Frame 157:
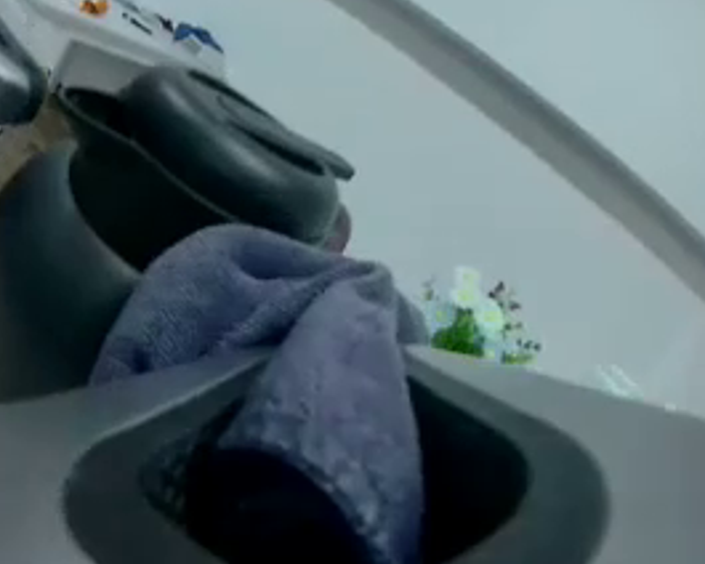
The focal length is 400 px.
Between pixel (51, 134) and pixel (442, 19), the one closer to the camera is pixel (442, 19).
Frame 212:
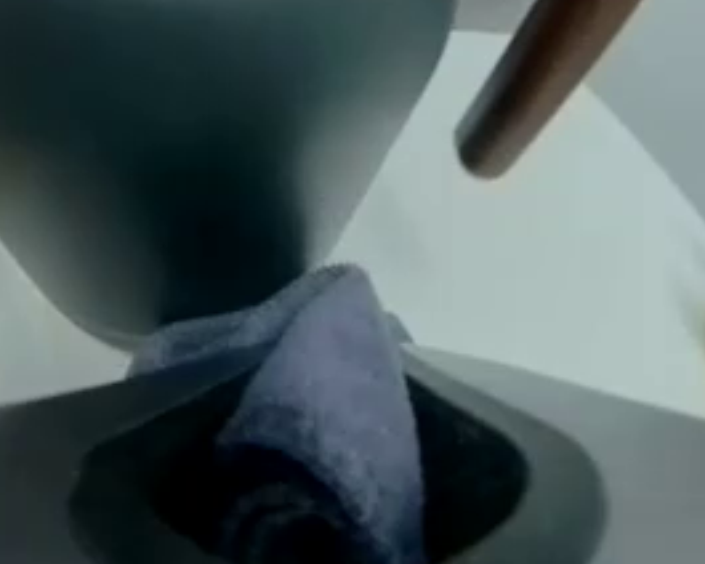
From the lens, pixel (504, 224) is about 0.9 feet away.
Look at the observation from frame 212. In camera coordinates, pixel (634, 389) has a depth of 0.8 feet.
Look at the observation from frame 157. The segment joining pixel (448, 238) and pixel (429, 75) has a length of 2.2 feet.
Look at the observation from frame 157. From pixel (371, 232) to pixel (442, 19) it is 3.0 feet.
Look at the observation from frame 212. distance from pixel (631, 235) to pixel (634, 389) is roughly 0.5 feet
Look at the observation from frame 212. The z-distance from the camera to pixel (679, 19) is 2.9 feet.
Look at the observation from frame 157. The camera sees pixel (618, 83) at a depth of 4.0 feet.
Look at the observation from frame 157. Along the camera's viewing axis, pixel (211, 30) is 5.0 feet out.
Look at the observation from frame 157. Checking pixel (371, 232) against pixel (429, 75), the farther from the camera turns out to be pixel (371, 232).
